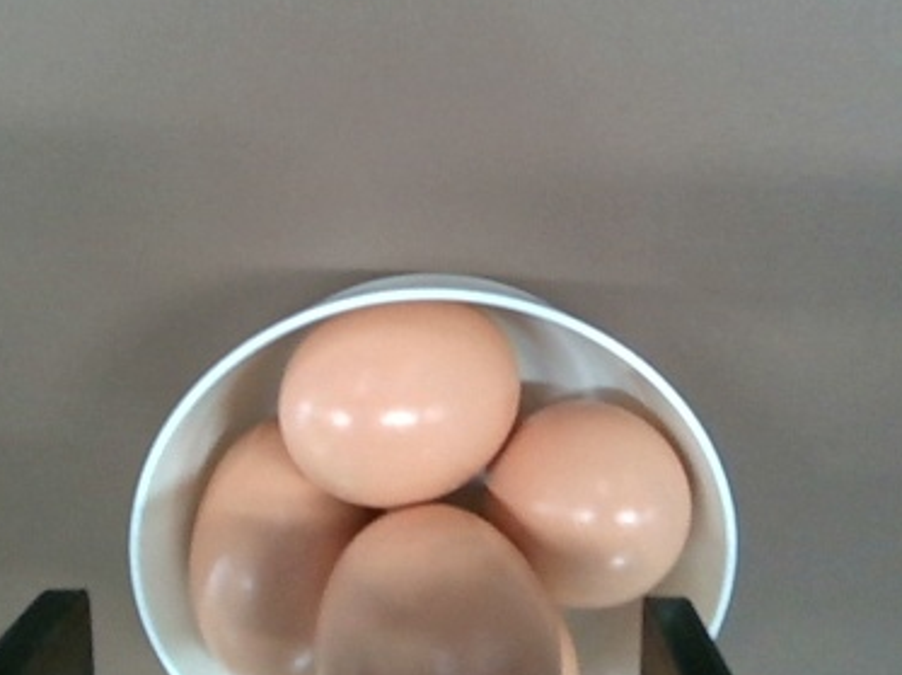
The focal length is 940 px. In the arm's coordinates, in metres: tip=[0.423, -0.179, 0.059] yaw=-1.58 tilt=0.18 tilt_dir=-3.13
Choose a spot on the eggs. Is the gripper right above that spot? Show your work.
Eggs: pixel (431, 656)
Spot straight below the gripper: (375, 601)
Gap right in the picture ≈ 0.010 m
Gap up in the picture ≈ -0.004 m
Picture right, in the arm's axes = (cos(yaw), sin(yaw)) = (cos(-1.58), sin(-1.58)) = (-0.009, -1.000)
Picture up, in the arm's axes = (-sin(yaw), cos(yaw)) = (1.000, -0.009)
Move = gap right × picture right + gap up × picture up = 0.010 × (-0.009, -1.000) + (-0.004) × (1.000, -0.009) = (-0.004, -0.010) m
New position = tip + move = (0.423, -0.179) + (-0.004, -0.010) = (0.419, -0.189) m
Length of the move = √((-0.004)² + (-0.010)²) = 0.011 m
Lined up (within 0.02 m)? 0.011 < 0.02, so yes
